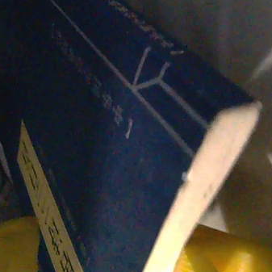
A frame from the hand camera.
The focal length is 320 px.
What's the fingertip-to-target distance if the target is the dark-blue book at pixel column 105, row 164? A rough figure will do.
Distance is 3 cm.
